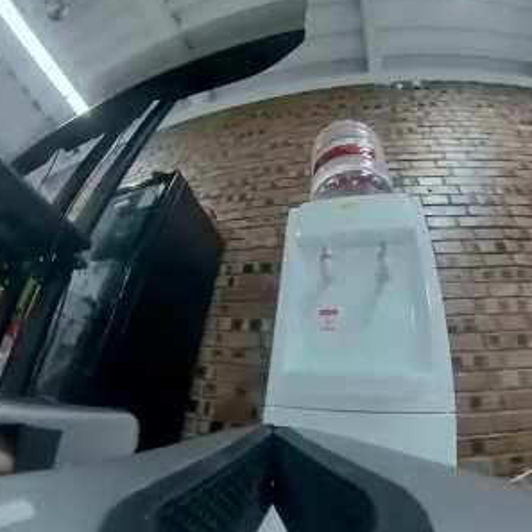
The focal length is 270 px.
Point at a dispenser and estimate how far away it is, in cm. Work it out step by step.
Location: (362, 321)
Edge pixels: (277, 310), (446, 329)
Span in pixels = √((446 - 277)² + (329 - 310)²) = 170 px
Actual span ≈ 29.1 cm
Depth = focal length · actual span / span in pixels = 270 · 29.1 / 170 = 46.2 cm
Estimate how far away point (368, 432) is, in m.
0.356
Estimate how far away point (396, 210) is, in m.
0.506
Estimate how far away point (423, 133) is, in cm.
114.3
